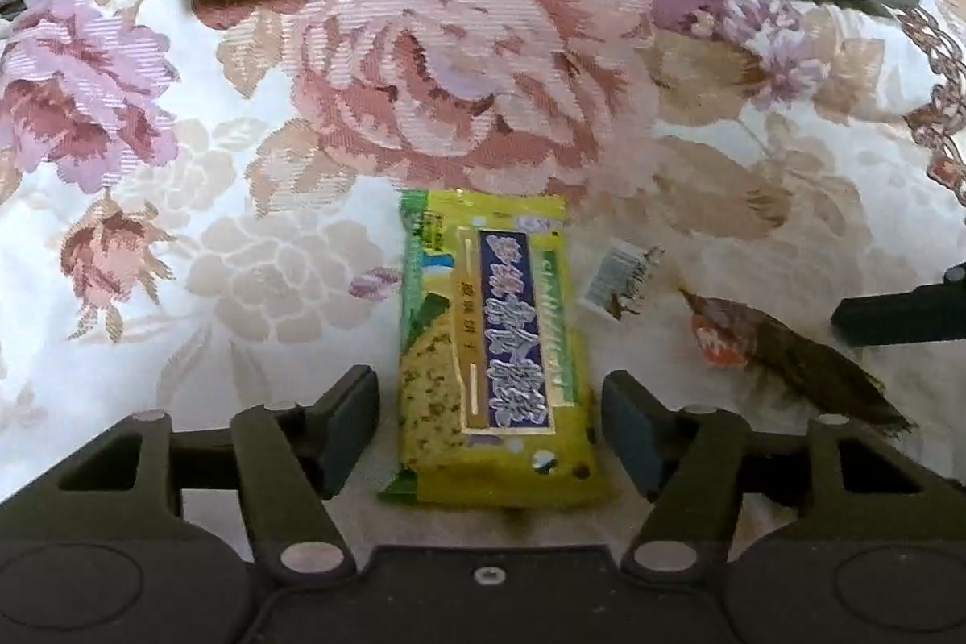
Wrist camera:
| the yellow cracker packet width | 5 cm. |
